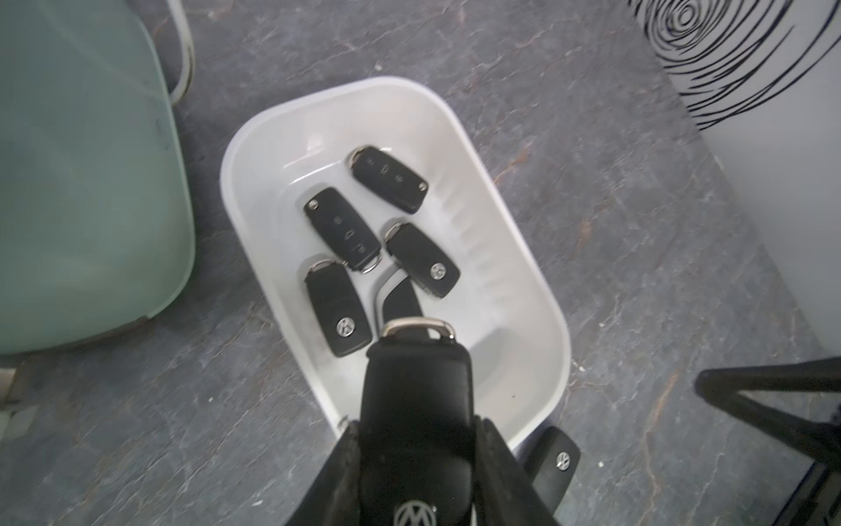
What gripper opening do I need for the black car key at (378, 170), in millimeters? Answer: approx. 34 millimeters
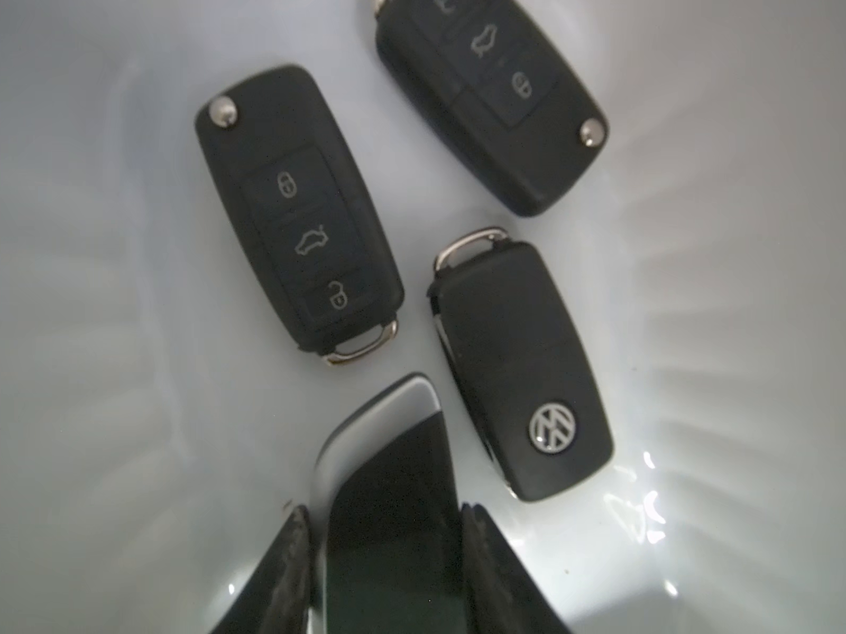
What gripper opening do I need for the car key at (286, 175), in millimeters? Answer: approx. 33 millimeters
